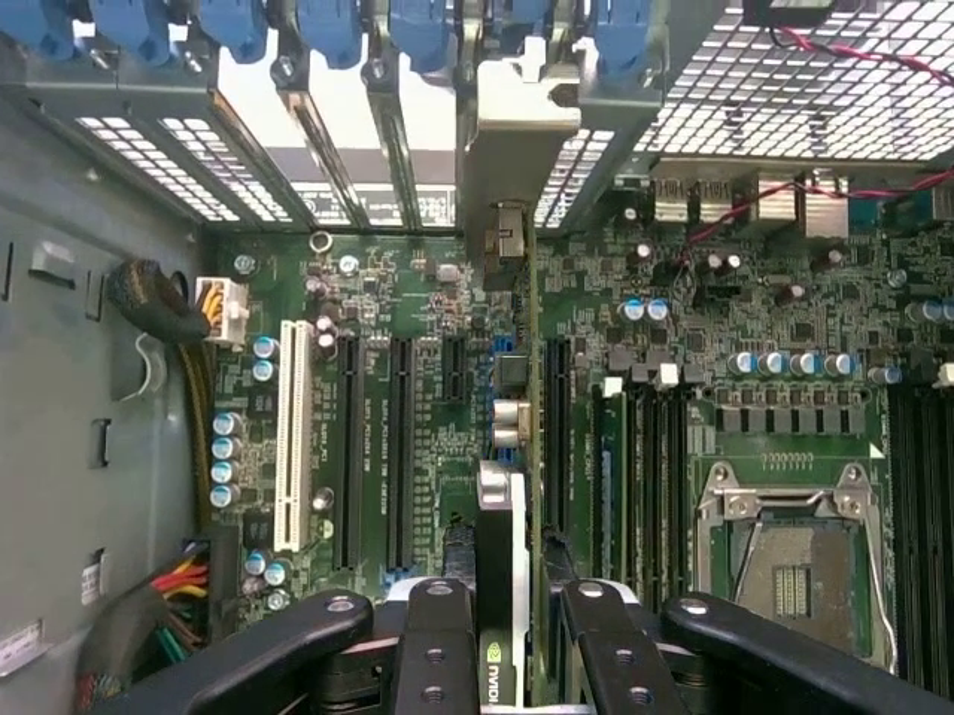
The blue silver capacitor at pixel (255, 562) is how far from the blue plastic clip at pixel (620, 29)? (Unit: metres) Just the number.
0.208
